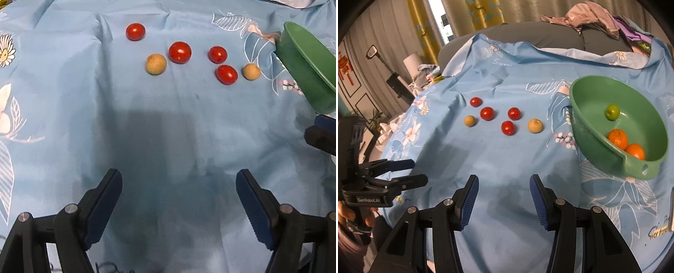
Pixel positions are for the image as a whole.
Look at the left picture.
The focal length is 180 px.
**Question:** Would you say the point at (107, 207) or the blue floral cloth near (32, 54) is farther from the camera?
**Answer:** blue floral cloth near (32, 54)

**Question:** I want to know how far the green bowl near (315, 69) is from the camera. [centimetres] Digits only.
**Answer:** 18.5

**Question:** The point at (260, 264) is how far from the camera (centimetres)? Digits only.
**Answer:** 13.1

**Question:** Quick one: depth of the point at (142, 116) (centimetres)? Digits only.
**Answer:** 18.7

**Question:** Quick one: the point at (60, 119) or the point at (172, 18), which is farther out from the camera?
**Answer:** point at (172, 18)

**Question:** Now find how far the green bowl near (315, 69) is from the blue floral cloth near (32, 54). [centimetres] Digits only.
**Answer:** 40.1

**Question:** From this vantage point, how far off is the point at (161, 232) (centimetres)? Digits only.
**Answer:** 13.4

